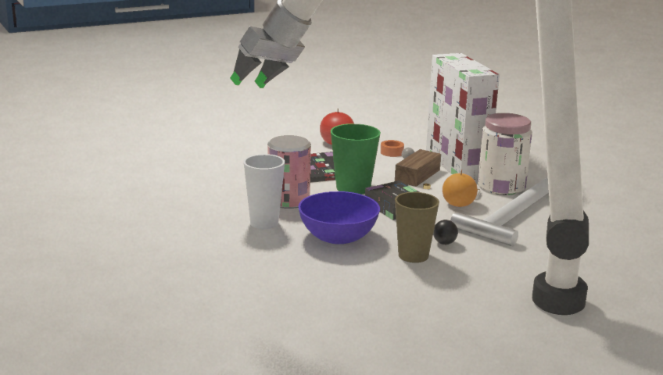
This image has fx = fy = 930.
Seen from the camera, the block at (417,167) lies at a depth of 1.68 metres.
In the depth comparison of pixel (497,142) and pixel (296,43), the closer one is pixel (296,43).
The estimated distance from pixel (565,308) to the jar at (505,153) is 0.42 metres.
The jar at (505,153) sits 1.63 metres from the camera.
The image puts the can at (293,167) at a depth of 1.55 metres.
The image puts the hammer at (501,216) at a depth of 1.52 metres.
